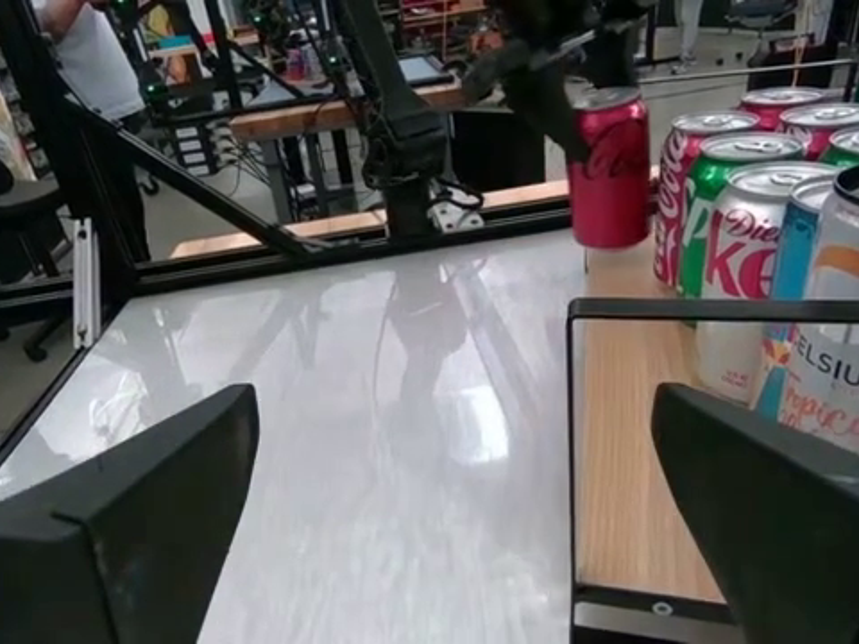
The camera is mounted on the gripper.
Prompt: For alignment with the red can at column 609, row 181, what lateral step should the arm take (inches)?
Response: Should be 6.0in right.

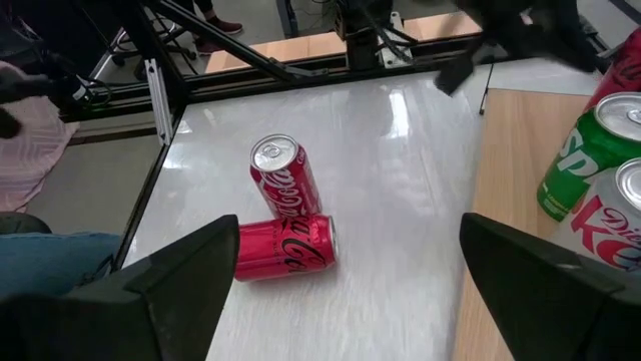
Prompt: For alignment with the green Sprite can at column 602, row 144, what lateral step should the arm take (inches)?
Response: Should be 8.5in right.

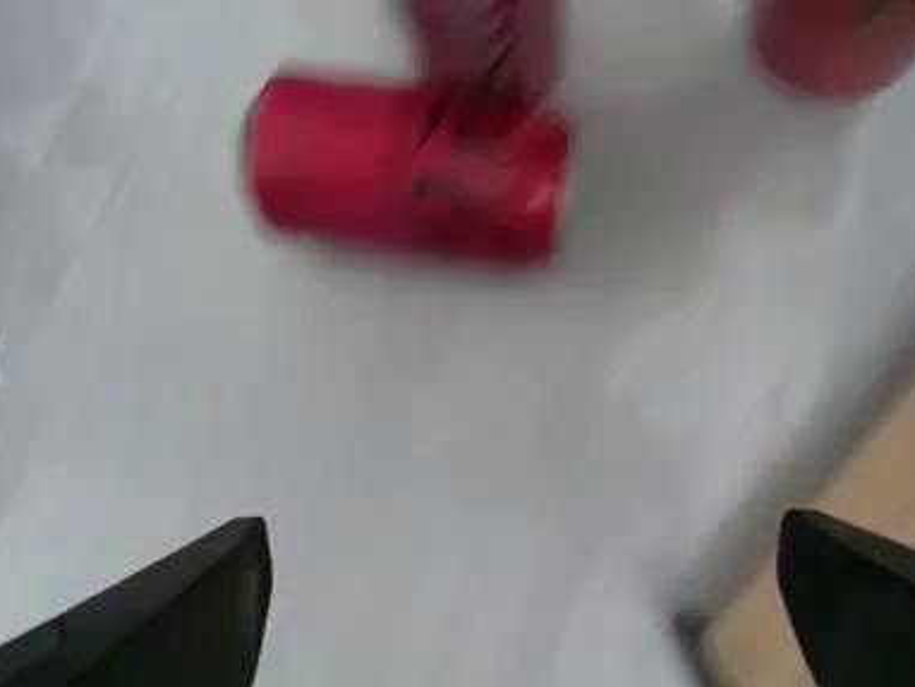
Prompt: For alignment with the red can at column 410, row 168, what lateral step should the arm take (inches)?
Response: Should be 0.9in left.

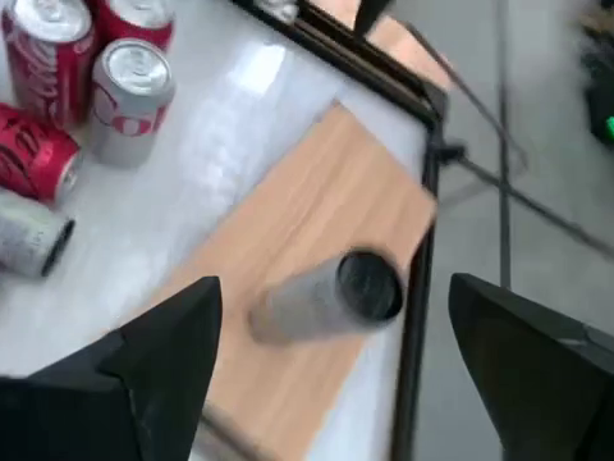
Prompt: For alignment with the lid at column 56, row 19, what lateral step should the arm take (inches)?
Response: Should be 7.6in left.

